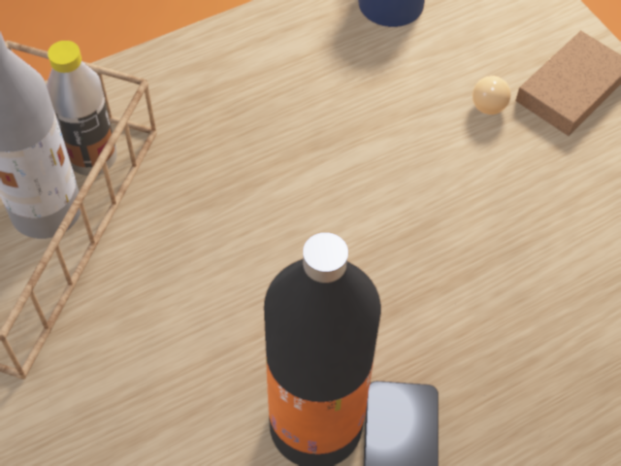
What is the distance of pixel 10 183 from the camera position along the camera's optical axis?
975mm

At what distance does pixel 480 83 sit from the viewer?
44.65 inches

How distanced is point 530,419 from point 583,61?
0.441m

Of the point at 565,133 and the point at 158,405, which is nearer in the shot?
the point at 158,405

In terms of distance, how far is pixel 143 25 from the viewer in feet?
7.247

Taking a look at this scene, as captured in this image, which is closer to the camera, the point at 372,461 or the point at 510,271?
the point at 372,461

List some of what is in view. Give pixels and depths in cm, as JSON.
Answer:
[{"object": "box", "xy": [571, 83], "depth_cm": 115.2}, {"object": "ball", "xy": [491, 95], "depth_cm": 112.4}]

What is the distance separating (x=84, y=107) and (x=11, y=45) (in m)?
0.140

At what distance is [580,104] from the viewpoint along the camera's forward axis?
44.69 inches

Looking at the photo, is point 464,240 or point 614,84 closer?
point 464,240

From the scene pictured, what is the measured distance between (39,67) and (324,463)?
1462 millimetres

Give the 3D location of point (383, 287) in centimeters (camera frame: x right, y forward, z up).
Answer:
(7.5, 103.4, -5.6)

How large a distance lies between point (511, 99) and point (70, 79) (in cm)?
49.9

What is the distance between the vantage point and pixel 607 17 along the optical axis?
2.244m

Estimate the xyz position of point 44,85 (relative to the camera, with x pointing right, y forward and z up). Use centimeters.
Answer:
(-24.2, 92.4, 13.4)

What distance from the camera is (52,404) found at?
37.84 inches

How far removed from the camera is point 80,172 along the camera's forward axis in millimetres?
1100

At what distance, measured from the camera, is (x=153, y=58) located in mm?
1194
